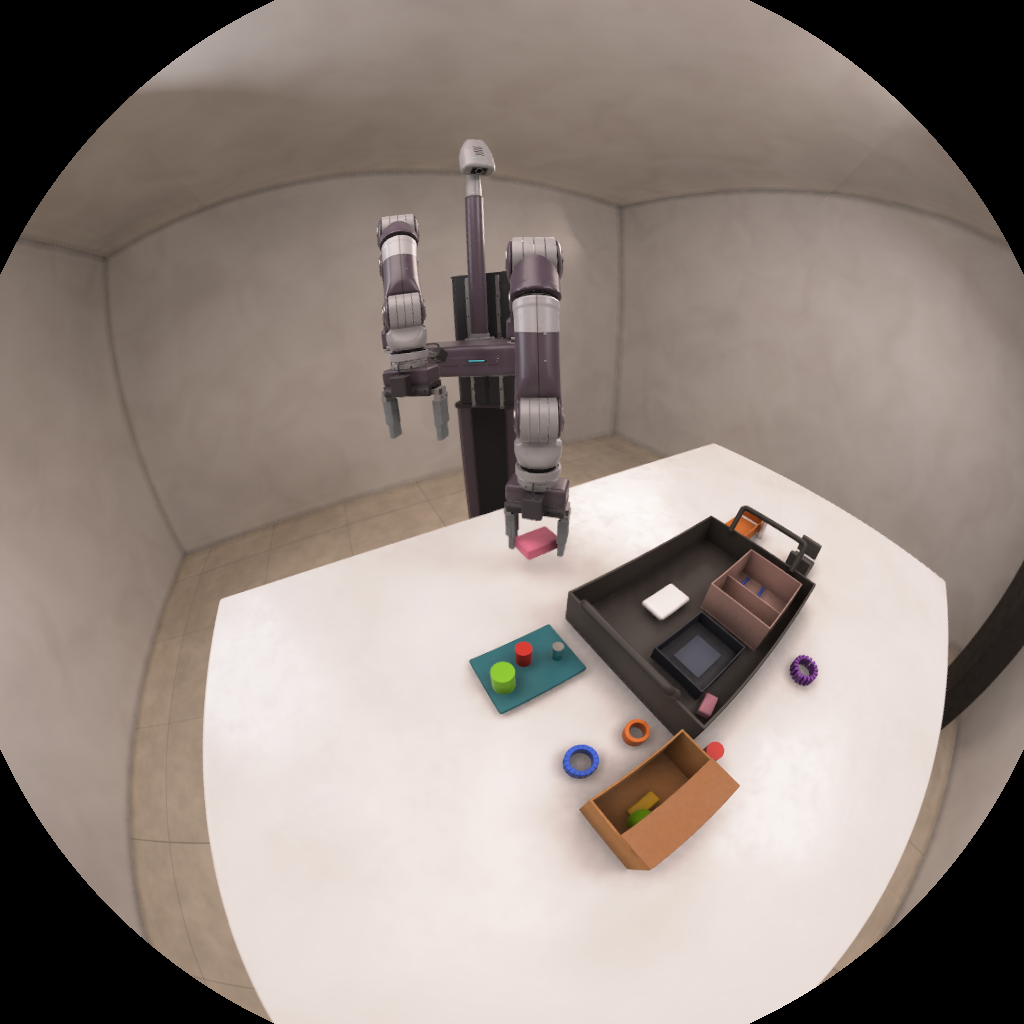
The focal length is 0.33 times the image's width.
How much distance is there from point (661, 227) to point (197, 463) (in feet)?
13.186

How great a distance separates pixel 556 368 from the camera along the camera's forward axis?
0.440 meters

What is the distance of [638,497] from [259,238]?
100.56 inches

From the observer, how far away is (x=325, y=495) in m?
2.285

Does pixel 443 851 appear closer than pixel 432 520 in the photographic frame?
Yes

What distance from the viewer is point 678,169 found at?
121.8 centimetres

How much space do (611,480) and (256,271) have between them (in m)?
2.377

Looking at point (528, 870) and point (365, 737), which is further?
point (365, 737)

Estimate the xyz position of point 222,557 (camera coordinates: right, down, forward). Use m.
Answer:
(-2.078, 0.327, 1.806)

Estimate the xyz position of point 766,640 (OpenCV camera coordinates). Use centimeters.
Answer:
(43.1, 21.7, 43.4)

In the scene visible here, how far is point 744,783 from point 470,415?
116.7 cm

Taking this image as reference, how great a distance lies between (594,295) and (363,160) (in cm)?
218.7

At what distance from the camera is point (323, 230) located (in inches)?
54.83

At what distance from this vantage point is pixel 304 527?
2112 millimetres

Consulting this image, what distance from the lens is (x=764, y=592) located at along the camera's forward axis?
520 mm

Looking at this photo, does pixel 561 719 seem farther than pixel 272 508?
No

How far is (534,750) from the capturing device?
13.66 inches

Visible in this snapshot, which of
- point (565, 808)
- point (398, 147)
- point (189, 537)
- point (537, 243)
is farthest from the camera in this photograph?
point (189, 537)

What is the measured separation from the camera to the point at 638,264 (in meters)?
2.336

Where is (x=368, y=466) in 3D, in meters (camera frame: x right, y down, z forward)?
(-1.068, -0.339, 2.365)

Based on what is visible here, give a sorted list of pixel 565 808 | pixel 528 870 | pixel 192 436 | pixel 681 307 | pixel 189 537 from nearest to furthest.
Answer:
1. pixel 528 870
2. pixel 565 808
3. pixel 192 436
4. pixel 189 537
5. pixel 681 307

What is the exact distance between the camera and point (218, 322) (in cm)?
133.2

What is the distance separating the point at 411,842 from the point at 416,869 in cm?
3.5
